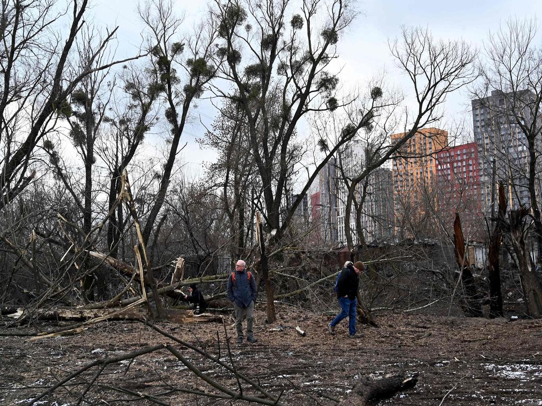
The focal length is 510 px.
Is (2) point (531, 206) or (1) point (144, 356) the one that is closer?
(1) point (144, 356)

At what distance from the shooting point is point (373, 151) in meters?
22.1

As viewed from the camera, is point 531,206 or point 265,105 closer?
point 531,206

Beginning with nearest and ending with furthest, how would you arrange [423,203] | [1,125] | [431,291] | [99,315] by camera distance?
1. [1,125]
2. [99,315]
3. [431,291]
4. [423,203]

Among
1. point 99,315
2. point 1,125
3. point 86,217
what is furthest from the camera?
point 86,217

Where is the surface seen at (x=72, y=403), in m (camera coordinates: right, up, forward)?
(-1.83, -1.85, 4.66)

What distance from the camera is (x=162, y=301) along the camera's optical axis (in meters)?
12.7

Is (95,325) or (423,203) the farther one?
(423,203)

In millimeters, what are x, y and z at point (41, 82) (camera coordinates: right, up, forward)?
(-4254, 2233, 9391)

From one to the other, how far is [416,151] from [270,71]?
21.3 feet

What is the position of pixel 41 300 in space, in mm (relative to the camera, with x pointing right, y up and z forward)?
(-3375, -1429, 7449)

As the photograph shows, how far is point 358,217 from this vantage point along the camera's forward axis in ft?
72.8

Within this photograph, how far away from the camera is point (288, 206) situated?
74.0 ft

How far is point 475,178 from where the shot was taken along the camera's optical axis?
2386cm

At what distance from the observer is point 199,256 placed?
16.2 metres

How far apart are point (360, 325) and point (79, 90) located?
11.2 meters

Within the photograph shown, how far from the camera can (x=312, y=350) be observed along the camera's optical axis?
767cm

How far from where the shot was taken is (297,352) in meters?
7.50

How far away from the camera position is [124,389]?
318 cm

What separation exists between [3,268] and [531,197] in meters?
15.7

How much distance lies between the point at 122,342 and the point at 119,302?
266 cm

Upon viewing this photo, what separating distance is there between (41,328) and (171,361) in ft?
15.3

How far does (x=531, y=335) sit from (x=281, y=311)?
5.64 metres
